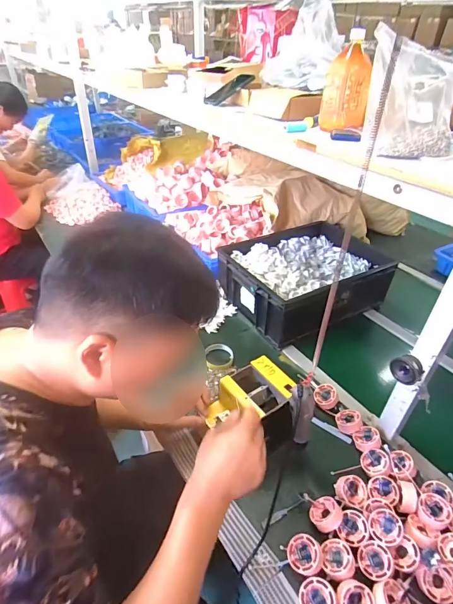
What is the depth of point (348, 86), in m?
0.776
